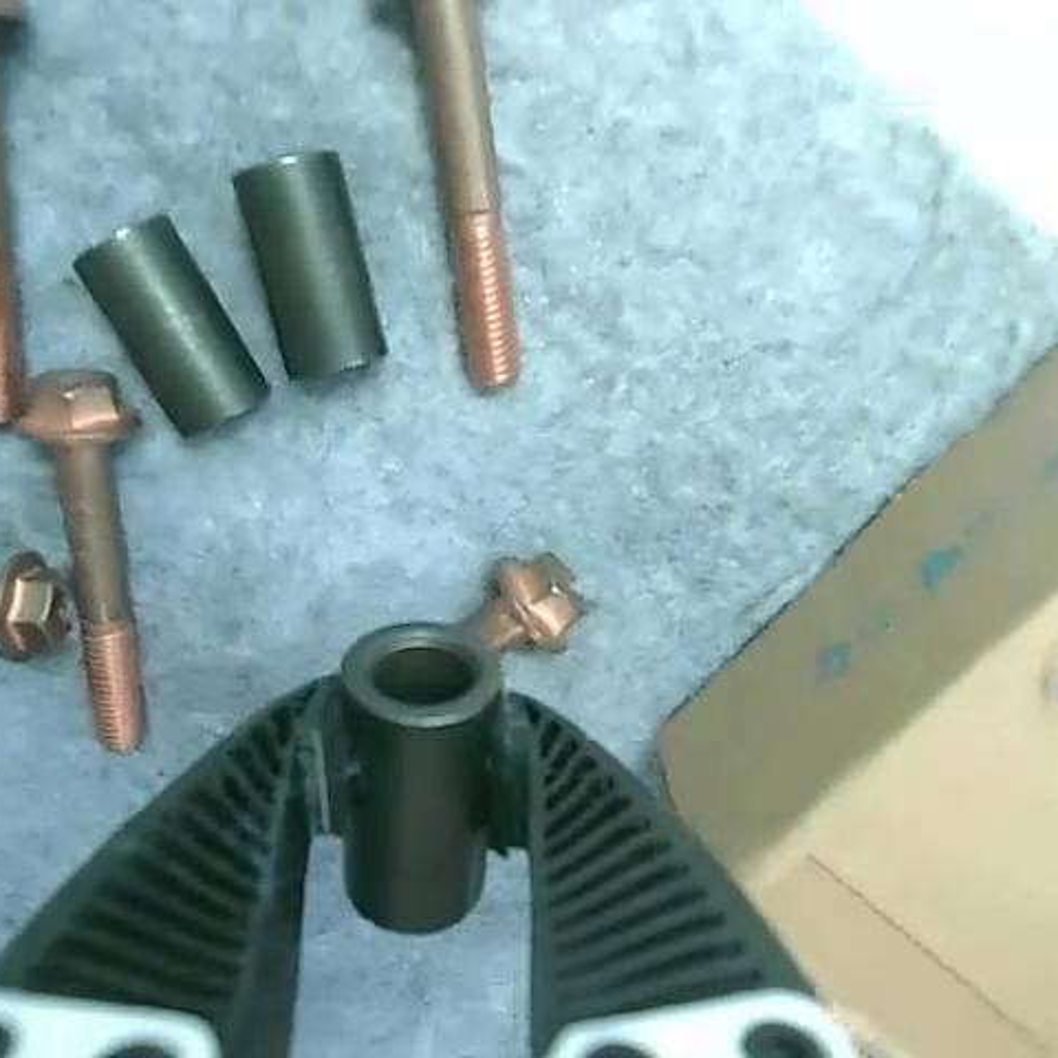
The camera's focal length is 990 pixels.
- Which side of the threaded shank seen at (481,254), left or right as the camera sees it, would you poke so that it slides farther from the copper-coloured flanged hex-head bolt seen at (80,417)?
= left
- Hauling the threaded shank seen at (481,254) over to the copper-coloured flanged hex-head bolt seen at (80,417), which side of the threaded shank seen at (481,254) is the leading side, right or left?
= left
